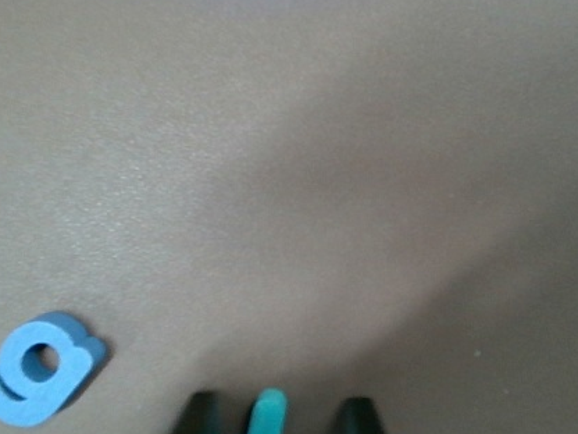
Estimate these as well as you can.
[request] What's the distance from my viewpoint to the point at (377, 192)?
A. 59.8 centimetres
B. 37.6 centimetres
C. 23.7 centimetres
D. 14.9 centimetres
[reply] D.
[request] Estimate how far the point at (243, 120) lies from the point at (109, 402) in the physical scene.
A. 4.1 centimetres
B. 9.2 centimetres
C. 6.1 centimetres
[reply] B.
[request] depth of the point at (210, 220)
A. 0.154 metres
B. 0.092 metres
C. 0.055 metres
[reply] A.
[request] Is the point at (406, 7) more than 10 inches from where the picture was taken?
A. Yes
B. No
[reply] B.
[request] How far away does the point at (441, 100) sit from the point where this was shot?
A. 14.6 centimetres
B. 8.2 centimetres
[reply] A.
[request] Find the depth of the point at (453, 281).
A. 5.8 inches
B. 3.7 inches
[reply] A.
